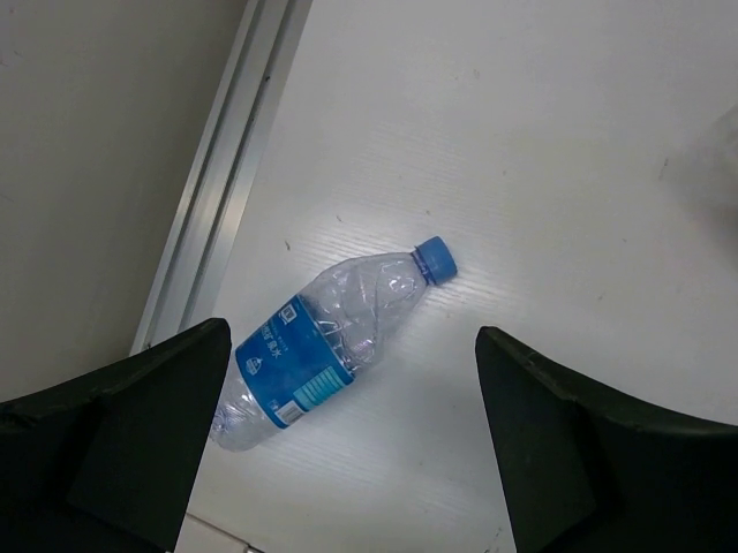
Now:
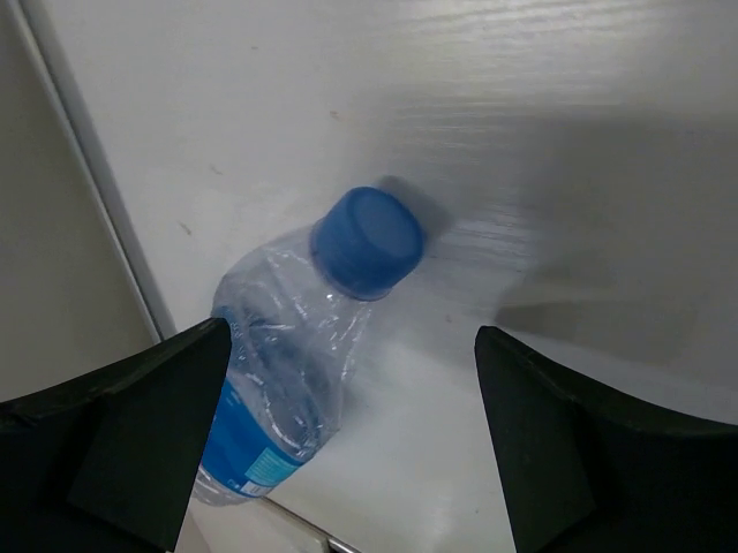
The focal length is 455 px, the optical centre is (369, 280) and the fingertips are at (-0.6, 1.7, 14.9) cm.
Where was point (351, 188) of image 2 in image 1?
[435, 236]
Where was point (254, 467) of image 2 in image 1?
[307, 385]
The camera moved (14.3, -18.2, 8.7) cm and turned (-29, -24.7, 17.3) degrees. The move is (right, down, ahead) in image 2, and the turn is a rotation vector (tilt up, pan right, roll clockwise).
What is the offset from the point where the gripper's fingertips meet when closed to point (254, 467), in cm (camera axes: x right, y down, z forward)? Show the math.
In image 1: (307, 385)
Lens distortion: small
Corrected for the turn = (307, 385) rotated by (29, 24.7, -17.3) degrees = (509, 131)
Disparity in y = 131 - 467 = -336 px
Pixels from centre = 131 - 280 = -149 px
Depth = (focal length * move down - pixels from centre * move ahead) / disparity = (455 * (-18.2) - (-149) * 8.7) / (-336) = (-8281 - (-1296.3)) / (-336) = -6984.7 / (-336) = 20.8 cm
Right of the camera = (x - centre x) * depth / focal length = (254 - 369) * 20.8 / 455 = -5.3 cm
Down from the camera = (y - centre y) * depth / focal length = (467 - 280) * 20.8 / 455 = 8.5 cm
Offset = (right, down, depth) - fingertips = (-5.3, 8.5, 20.8) - (-0.6, 1.7, 14.9) = (-4.7, 6.8, 5.9) cm
Would closing now pinch that exact spot? no
